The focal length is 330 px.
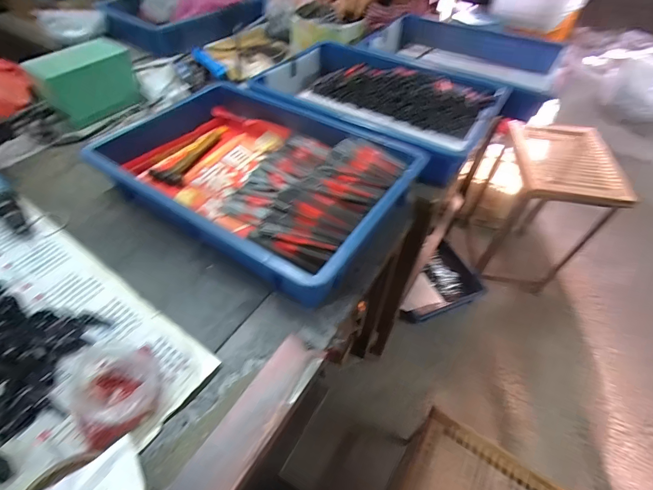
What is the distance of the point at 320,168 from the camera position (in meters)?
0.45

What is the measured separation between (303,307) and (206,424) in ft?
0.51

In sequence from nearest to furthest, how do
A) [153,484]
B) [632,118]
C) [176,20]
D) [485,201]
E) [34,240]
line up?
[153,484], [34,240], [176,20], [485,201], [632,118]

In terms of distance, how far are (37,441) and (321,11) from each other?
3.207 ft

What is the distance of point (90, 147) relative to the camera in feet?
1.65

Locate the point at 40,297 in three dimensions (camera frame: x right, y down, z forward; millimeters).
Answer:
(-364, 67, 419)

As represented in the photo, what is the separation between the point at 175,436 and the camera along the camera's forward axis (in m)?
0.32

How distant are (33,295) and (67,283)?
0.04 m

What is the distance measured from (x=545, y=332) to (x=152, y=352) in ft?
3.70

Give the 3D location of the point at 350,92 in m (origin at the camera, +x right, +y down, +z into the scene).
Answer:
(0.051, -0.323, 0.699)

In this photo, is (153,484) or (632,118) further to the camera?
(632,118)

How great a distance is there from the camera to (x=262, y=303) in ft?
1.33

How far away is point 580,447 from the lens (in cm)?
89.4

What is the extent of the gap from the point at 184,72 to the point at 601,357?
141.9 centimetres

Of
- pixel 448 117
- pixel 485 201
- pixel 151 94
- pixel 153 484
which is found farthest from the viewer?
pixel 485 201

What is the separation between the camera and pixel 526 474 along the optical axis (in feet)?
1.91

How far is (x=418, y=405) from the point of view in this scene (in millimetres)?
943

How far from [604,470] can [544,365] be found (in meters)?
0.27

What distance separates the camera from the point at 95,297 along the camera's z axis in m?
0.42

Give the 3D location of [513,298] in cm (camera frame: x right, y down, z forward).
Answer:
(62.4, 17.8, 109.9)

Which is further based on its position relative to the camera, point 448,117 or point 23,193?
point 448,117

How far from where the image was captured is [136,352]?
356 mm

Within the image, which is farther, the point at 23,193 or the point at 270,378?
the point at 23,193
